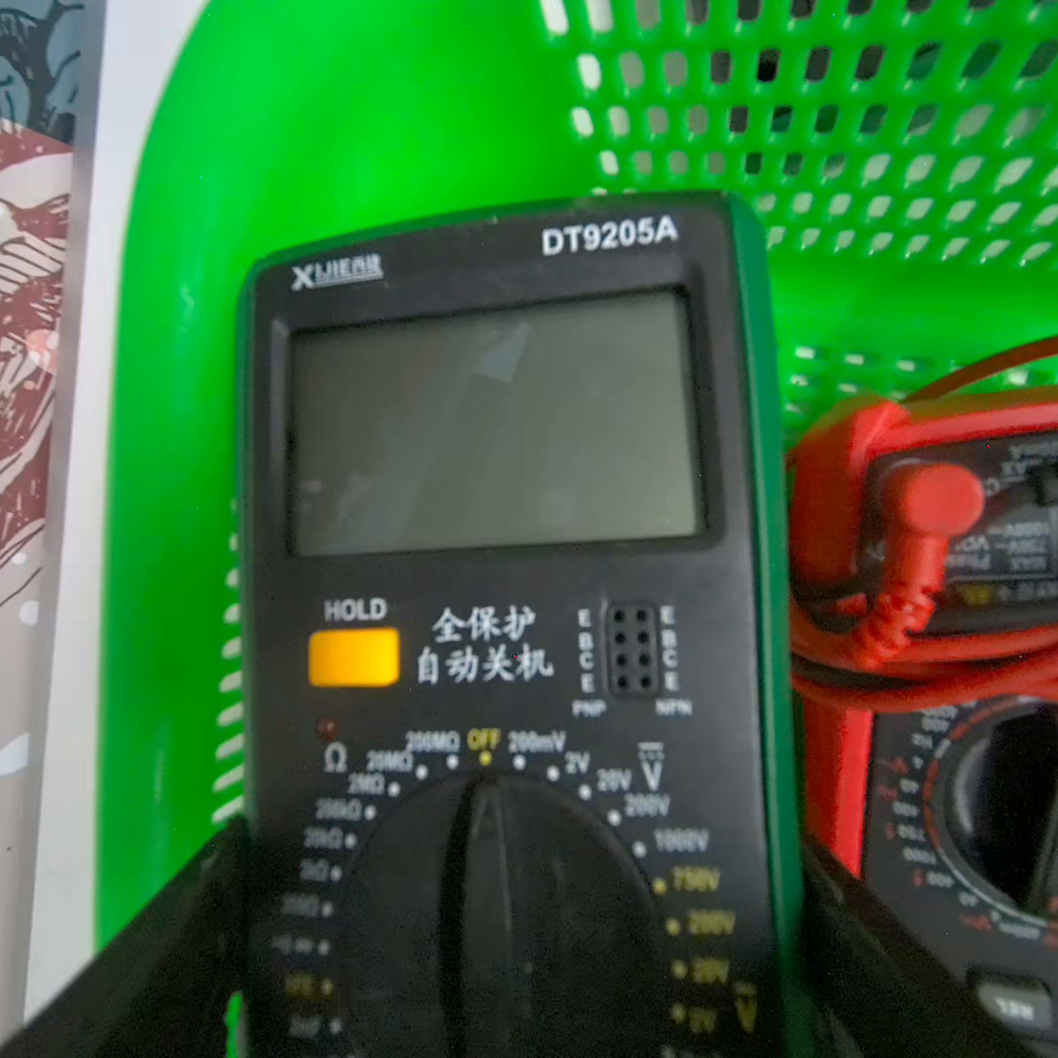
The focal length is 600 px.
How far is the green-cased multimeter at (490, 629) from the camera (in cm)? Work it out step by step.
Physical size ≈ 7.5 cm
Endpoints: (246, 634), (784, 625)
Size in the image = sqrt((784 - 246)^2 + (634 - 625)^2) = 538 px
Distance from the camera = focal length * physical size / size in the image = 600 * 7.5 / 538 = 8.4 cm
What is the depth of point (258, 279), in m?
0.095
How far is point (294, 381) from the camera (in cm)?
9.4
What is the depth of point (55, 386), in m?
0.283
